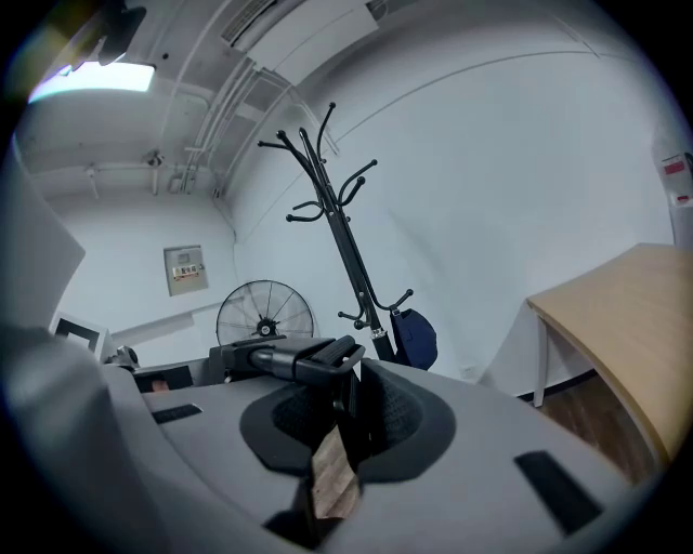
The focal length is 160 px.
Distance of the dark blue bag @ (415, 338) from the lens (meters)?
Around 0.46 m
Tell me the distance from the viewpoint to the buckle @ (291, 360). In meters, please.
Around 0.08 m
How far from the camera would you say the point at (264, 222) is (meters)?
Around 1.68 m
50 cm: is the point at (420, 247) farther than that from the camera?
Yep
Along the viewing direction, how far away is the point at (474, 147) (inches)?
Around 26 in
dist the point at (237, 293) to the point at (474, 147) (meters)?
Around 2.05 m
